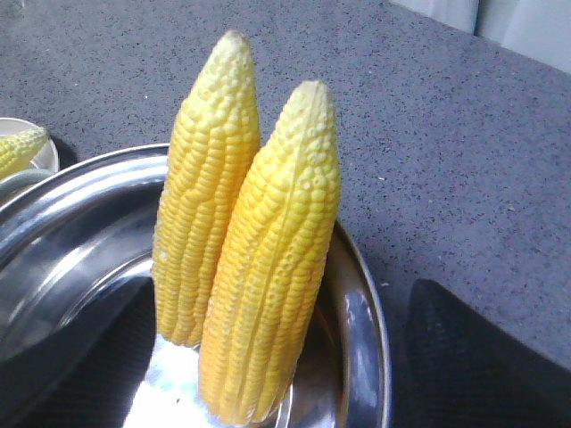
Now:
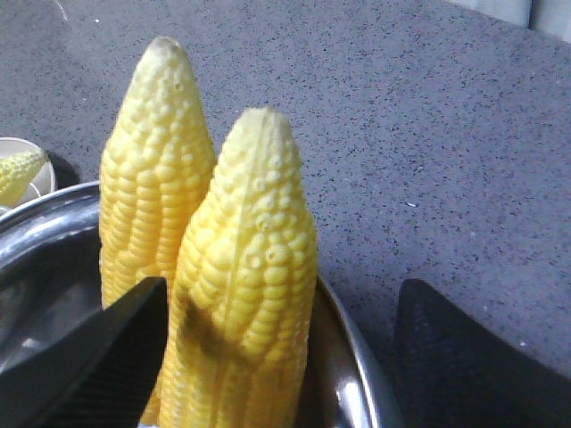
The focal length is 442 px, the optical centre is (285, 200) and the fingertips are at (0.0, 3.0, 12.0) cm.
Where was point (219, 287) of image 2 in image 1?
[280, 203]
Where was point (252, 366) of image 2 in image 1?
[295, 262]
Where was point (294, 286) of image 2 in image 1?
[328, 205]
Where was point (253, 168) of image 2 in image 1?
[308, 121]
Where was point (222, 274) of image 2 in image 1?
[283, 193]
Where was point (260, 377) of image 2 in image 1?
[299, 272]
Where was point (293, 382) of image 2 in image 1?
[319, 279]
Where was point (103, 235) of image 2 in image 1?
[171, 179]
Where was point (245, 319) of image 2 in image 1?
[296, 226]
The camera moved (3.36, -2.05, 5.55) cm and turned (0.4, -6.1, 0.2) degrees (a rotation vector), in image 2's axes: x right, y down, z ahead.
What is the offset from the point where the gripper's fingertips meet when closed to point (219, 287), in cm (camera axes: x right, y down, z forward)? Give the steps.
Match in image 1: (280, 203)
Lens distortion: small
Corrected for the turn = (280, 203) rotated by (-0.4, 6.1, -0.2) degrees = (327, 206)
Disparity in x = 327 - 219 = 108 px
Pixels from centre = 327 - 285 = 42 px
Depth = (focal length * move right - pixels from centre * move ahead) / disparity = (442 * 3.36 - 42 * 5.55) / 108 = (1485.12 - 233.1) / 108 = 1252.02 / 108 = 11.6 cm
Right of the camera = (x - centre x) * depth / focal length = (219 - 285) * 11.6 / 442 = -1.7 cm
Down from the camera = (y - centre y) * depth / focal length = (287 - 200) * 11.6 / 442 = 2.3 cm
Offset = (right, down, depth) - fingertips = (-1.7, 2.3, 11.6) - (0.0, 3.0, 12.0) = (-1.7, -0.7, -0.4) cm
Would closing now pinch that exact spot? yes
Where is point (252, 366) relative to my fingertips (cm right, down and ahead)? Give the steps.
Match in image 1: (295, 262)
Lens distortion: small
Corrected for the turn = (295, 262) rotated by (-0.4, 6.1, -0.2) degrees = (343, 266)
Disparity in y = 266 - 366 = -100 px
Pixels from centre = 266 - 200 = 66 px
Depth = (focal length * move down - pixels from centre * move ahead) / disparity = (442 * (-2.05) - 66 * 5.55) / (-100) = (-906.1 - 366.3) / (-100) = -1272.4 / (-100) = 12.7 cm
Right of the camera = (x - centre x) * depth / focal length = (252 - 285) * 12.7 / 442 = -0.9 cm
Down from the camera = (y - centre y) * depth / focal length = (366 - 200) * 12.7 / 442 = 4.8 cm
Offset = (right, down, depth) - fingertips = (-0.9, 4.8, 12.7) - (0.0, 3.0, 12.0) = (-0.9, 1.8, 0.7) cm
Would closing now pinch that exact spot? no
